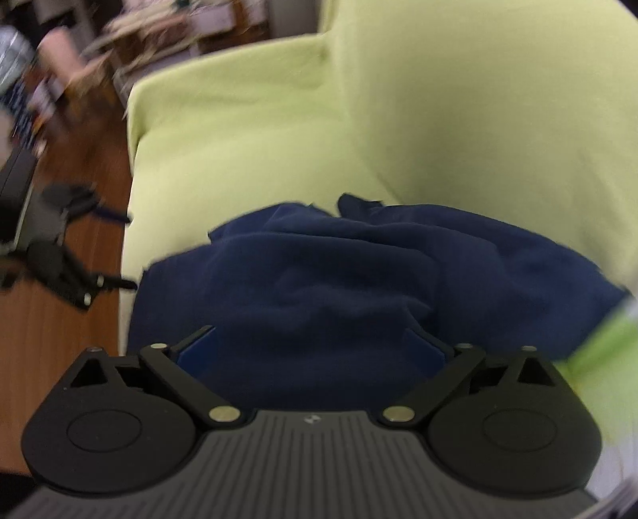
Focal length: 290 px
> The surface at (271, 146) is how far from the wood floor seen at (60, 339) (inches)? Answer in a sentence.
Measured in 3D, the distance from the wood floor seen at (60, 339) to the surface at (271, 146) is 50.8 inches.
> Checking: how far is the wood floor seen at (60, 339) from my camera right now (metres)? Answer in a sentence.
The distance between the lens and the wood floor seen at (60, 339) is 0.985 metres.
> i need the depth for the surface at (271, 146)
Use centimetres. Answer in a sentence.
The distance from the camera to the surface at (271, 146) is 60.5 centimetres.
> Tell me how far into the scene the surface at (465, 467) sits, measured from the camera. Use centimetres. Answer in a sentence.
Measured from the camera, the surface at (465, 467) is 3.9 centimetres away.
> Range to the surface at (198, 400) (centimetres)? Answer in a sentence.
From the lens, the surface at (198, 400) is about 6.2 centimetres away.
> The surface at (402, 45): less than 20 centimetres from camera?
no
